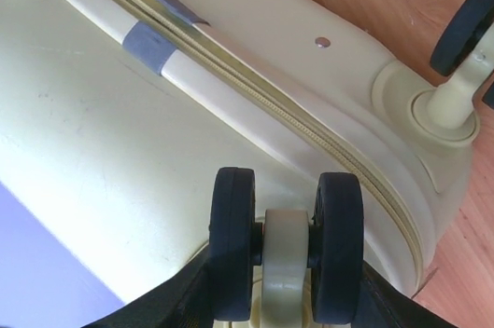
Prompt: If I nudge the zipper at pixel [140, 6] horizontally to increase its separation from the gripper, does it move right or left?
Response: left

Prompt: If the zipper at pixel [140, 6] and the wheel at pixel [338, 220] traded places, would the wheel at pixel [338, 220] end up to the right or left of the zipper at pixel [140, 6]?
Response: left

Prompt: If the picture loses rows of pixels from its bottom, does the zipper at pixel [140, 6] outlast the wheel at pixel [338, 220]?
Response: yes

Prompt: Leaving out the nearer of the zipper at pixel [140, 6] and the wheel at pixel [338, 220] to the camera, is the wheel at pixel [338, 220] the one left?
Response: no

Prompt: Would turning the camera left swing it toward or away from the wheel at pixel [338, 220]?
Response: away from

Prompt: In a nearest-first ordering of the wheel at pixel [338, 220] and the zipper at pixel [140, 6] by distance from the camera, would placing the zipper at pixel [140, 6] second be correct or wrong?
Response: correct

